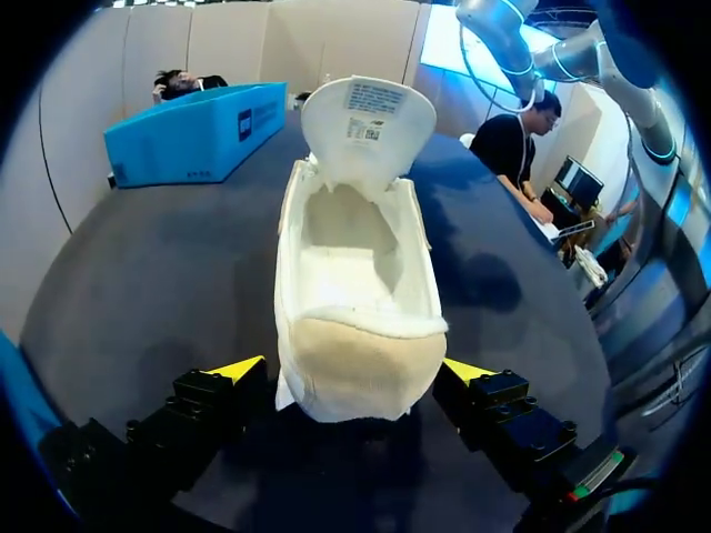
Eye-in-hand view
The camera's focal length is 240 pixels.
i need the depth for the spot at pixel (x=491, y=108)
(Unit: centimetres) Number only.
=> 138.5
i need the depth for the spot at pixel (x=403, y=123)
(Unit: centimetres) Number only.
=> 12.5
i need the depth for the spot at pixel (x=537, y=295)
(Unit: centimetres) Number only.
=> 25.5
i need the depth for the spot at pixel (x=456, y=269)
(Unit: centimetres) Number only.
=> 26.0
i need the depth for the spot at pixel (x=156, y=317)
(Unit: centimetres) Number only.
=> 15.7
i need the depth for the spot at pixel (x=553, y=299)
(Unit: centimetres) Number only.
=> 25.7
